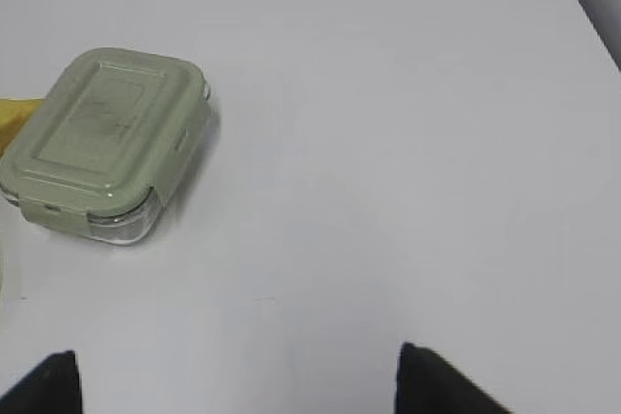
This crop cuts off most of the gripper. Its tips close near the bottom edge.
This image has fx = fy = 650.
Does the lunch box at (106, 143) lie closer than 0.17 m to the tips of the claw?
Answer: nope
